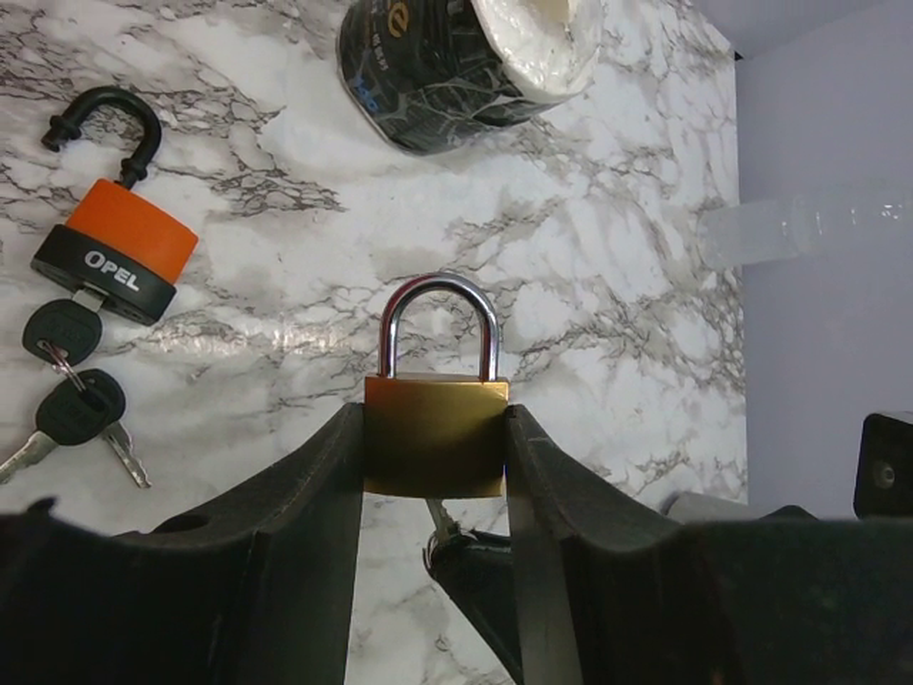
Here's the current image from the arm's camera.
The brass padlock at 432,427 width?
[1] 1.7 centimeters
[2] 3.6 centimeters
2
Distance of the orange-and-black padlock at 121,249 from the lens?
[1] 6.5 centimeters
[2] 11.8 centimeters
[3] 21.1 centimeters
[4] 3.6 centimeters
3
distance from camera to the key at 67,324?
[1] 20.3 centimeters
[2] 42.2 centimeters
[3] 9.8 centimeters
1
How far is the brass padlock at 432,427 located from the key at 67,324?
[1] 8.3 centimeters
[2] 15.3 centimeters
2
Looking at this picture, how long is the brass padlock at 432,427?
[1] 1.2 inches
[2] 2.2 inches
2
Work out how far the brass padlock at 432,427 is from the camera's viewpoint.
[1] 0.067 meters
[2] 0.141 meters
2
